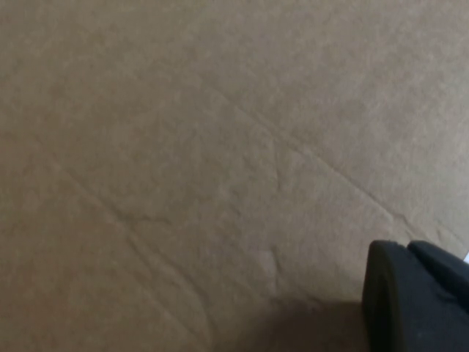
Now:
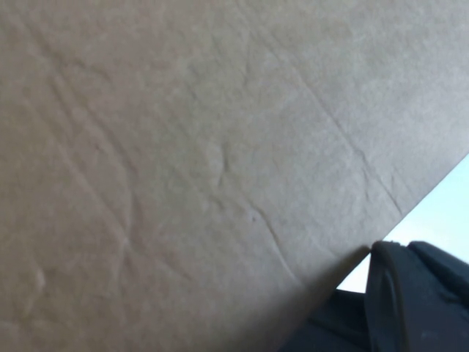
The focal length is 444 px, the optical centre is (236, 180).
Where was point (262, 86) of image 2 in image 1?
[294, 185]
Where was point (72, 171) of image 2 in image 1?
[158, 309]
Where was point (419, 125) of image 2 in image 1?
[454, 170]
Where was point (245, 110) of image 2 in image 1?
[284, 211]
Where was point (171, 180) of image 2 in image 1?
[235, 293]
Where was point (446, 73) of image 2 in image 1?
out of view
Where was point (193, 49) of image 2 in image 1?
[230, 173]
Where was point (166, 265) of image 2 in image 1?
out of view
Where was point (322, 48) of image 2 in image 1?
[341, 131]
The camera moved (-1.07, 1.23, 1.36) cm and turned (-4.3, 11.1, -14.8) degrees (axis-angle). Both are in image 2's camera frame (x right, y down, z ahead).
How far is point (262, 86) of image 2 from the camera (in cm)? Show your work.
Match in image 1: (294, 185)
Lens distortion: small
Corrected for the turn = (294, 185) rotated by (4.3, -11.1, 14.8) degrees = (210, 156)
Disparity in y = 156 - 86 = 70 px
Pixels from centre = 156 - 180 = -24 px
Depth = (focal length · move down - pixels from centre · move ahead) / disparity = (444 · 1.23 - (-24) · 1.36) / 70 = (546.12 - (-32.64)) / 70 = 578.76 / 70 = 8.3 cm
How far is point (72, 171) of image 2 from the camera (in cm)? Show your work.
Match in image 1: (158, 309)
Lens distortion: small
Corrected for the turn = (158, 309) rotated by (4.3, -11.1, 14.8) degrees = (40, 244)
Disparity in y = 244 - 171 = 73 px
Pixels from centre = 244 - 180 = 64 px
Depth = (focal length · move down - pixels from centre · move ahead) / disparity = (444 · 1.23 - 64 · 1.36) / 73 = (546.12 - 87.04) / 73 = 459.08 / 73 = 6.3 cm
